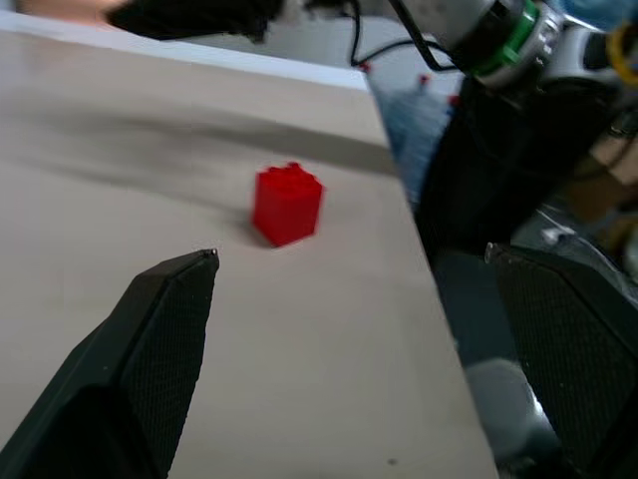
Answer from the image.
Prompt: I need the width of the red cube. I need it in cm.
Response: Approx. 4.1 cm

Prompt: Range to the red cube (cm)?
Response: Approx. 22.4 cm

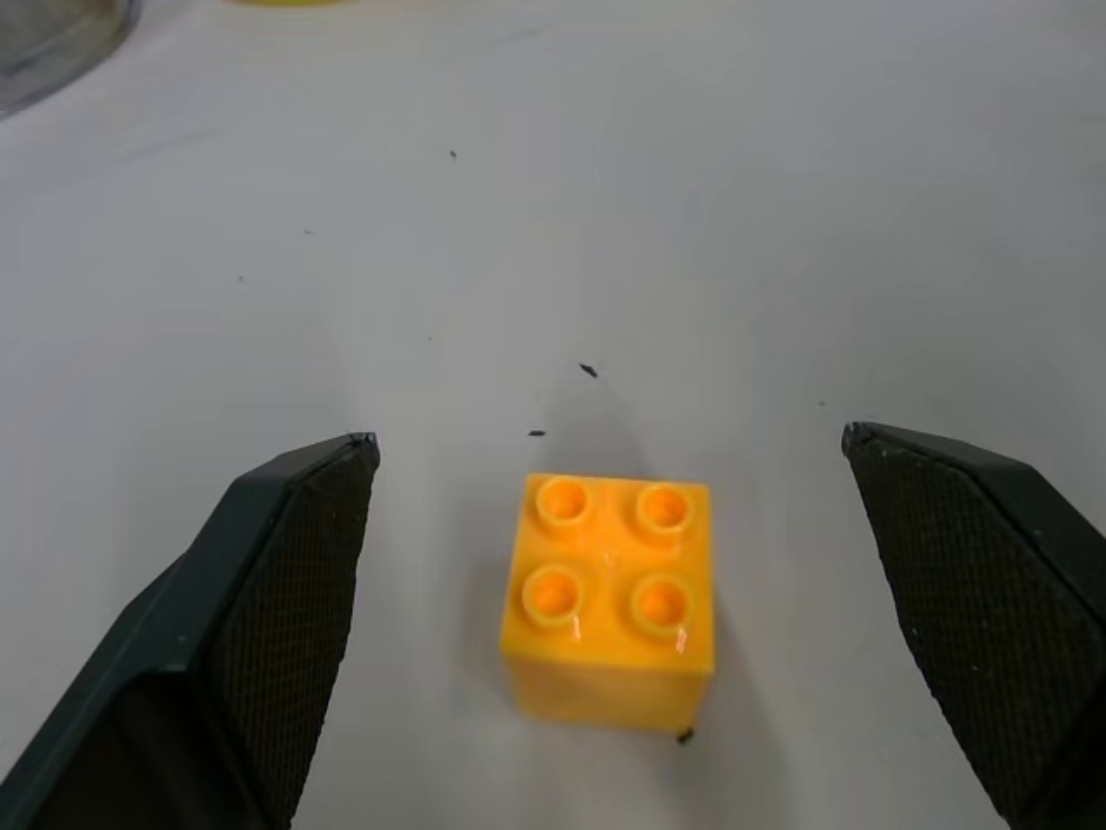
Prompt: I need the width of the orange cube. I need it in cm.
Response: Approx. 3.4 cm

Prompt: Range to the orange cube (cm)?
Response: Approx. 11.2 cm

